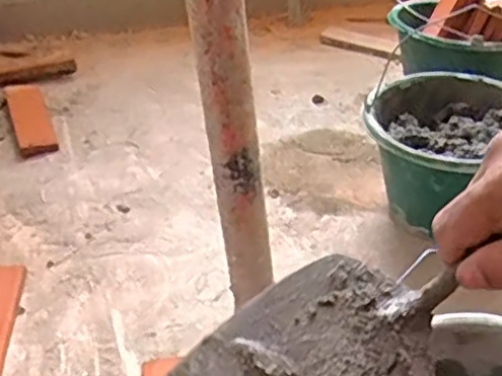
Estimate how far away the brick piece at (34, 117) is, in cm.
122.4
